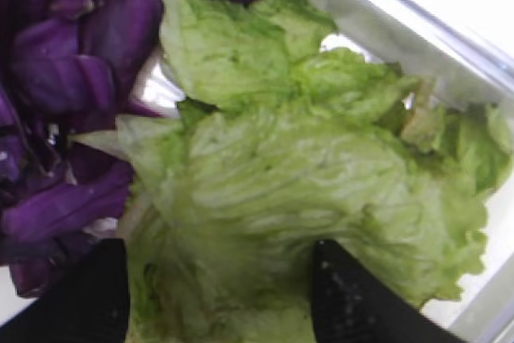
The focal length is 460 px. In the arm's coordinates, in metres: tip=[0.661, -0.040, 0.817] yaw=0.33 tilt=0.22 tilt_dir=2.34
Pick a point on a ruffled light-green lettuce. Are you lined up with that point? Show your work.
Ruffled light-green lettuce: at (294, 211)
Going straight down, the gripper lands at: (220, 276)
Offset right in the picture ≈ 0.018 m
Offset up in the picture ≈ 0.019 m
Picture right, in the arm's axes = (cos(yaw), sin(yaw)) = (cos(0.33), sin(0.33)) = (0.946, 0.324)
Picture up, in the arm's axes = (-sin(yaw), cos(yaw)) = (-0.324, 0.946)
Move = offset right × picture right + offset up × picture up = 0.018 × (0.946, 0.324) + 0.019 × (-0.324, 0.946) = (0.011, 0.024) m
Target = tip + move = (0.661, -0.040) + (0.011, 0.024) = (0.672, -0.016) m
Distance to move = √(0.011² + 0.024²) = 0.026 m
Lined up (within 0.02 m)? 0.026 ≥ 0.02, so no
